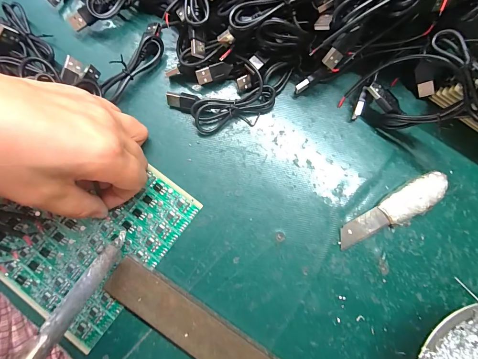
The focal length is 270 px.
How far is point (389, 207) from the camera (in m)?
0.217
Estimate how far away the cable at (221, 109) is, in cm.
23.8
